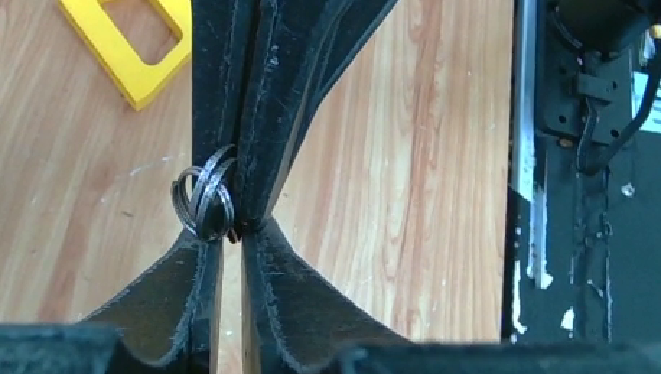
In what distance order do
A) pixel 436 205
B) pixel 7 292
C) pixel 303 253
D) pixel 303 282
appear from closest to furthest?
pixel 303 282 < pixel 7 292 < pixel 303 253 < pixel 436 205

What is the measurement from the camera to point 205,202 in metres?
0.11

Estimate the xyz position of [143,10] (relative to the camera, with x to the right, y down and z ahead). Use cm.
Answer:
(-12.9, -12.1, 41.0)

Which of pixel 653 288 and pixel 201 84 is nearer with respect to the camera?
pixel 201 84

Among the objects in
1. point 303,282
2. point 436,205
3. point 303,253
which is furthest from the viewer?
point 436,205

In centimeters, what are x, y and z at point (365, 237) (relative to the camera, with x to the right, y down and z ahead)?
(2.1, 3.1, 40.7)

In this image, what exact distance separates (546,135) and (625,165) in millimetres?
60

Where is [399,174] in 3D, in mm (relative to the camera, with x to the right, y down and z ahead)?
(44, -9, 427)

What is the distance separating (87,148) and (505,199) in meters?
0.28

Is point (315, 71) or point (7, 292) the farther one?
point (7, 292)

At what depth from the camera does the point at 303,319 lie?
8.2cm

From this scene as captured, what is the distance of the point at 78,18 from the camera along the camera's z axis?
1.247ft

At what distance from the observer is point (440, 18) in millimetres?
478

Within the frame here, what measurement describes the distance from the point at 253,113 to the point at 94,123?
1.020ft

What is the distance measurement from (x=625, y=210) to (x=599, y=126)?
2.39 inches

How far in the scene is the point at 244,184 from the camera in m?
0.11

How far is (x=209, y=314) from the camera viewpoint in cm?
8.3

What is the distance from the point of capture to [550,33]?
49.0 centimetres

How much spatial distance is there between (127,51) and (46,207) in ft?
0.36

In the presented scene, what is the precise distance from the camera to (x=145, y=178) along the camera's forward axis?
377 millimetres

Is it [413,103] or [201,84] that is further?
[413,103]

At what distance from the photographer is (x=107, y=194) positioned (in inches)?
14.47
